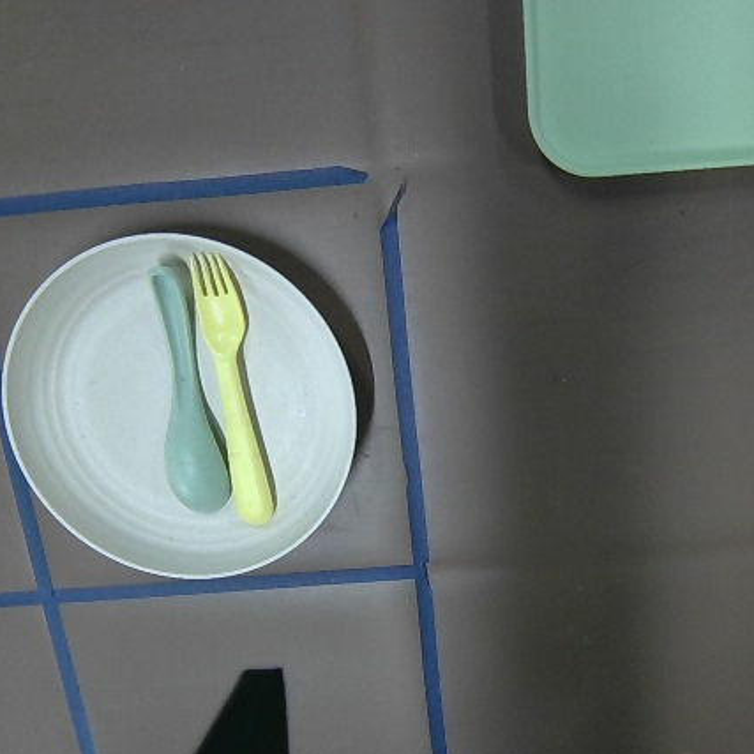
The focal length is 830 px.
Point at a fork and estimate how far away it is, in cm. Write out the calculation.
Location: (212, 281)
Endpoints: (209, 253), (261, 523)
Span in the image = √((261 - 209)² + (523 - 253)²) = 275 px
Physical span ≈ 16.0 cm
Depth = focal length × physical span / span in the image = 830 × 16.0 / 275 = 48.3 cm
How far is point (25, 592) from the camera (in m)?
0.526
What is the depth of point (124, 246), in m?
0.445
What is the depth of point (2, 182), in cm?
44.6
